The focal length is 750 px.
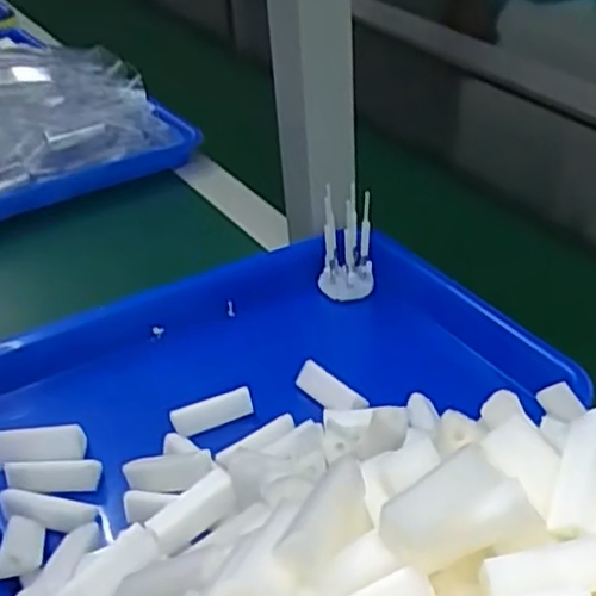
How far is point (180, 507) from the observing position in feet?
1.16

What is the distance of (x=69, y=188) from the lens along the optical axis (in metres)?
0.77

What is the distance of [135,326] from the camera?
1.697ft

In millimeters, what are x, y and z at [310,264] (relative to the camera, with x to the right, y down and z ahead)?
(10, -22, 554)

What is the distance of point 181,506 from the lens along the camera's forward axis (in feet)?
1.16

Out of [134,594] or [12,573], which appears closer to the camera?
[134,594]

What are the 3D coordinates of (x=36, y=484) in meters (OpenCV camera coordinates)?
(-0.136, 0.099, 0.397)

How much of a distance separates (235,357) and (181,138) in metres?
0.33

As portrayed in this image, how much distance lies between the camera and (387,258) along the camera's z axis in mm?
547

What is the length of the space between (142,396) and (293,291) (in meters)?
0.13

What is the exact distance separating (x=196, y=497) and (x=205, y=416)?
0.08 meters

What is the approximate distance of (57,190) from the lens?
760 millimetres

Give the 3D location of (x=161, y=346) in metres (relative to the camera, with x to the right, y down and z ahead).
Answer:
(-0.092, 0.035, 0.526)

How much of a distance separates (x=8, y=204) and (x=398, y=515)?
0.60 m

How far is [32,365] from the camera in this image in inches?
19.25

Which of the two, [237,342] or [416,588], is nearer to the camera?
[416,588]

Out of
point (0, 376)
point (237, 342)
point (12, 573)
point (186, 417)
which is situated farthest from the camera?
point (237, 342)

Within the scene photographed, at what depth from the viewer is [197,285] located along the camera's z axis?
53.0 cm

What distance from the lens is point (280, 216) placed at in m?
0.74

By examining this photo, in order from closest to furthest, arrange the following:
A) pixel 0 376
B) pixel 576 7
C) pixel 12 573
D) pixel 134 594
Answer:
1. pixel 134 594
2. pixel 12 573
3. pixel 0 376
4. pixel 576 7

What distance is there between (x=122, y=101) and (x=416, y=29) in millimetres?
882

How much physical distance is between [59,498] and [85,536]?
34mm
